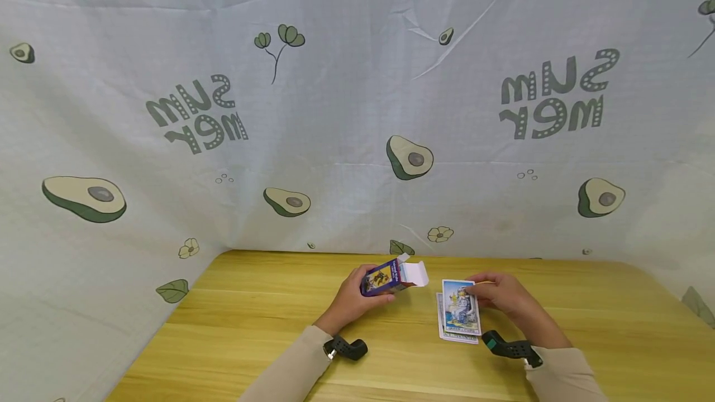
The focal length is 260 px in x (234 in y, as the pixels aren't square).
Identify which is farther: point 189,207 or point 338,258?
point 338,258

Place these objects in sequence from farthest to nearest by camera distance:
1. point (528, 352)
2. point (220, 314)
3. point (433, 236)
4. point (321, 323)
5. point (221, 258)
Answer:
point (221, 258)
point (433, 236)
point (220, 314)
point (321, 323)
point (528, 352)

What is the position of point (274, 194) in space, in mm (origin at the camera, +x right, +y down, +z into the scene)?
(-152, -14, 545)

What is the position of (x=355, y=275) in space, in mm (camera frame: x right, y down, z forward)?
(17, 165, 516)

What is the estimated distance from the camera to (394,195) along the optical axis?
1.777 ft

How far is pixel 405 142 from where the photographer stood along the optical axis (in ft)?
1.557

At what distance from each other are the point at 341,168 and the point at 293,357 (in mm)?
374

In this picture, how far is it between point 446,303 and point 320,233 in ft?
1.029

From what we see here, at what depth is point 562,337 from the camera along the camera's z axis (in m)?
0.353

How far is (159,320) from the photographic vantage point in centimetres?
51.8

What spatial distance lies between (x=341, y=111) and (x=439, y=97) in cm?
16.5

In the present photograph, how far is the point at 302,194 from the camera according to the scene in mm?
560

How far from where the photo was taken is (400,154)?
48.5cm

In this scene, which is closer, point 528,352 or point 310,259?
point 528,352

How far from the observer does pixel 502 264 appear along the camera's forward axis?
594mm

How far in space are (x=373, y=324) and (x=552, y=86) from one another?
537 mm

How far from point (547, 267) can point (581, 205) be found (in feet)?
0.515

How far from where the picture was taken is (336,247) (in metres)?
0.647

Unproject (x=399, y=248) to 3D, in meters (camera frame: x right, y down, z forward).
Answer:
(0.129, 0.130, 0.638)

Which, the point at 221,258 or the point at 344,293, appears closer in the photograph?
the point at 344,293

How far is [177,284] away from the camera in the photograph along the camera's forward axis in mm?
562

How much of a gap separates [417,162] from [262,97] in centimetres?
30.3

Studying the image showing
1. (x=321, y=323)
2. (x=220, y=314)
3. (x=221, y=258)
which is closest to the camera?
(x=321, y=323)
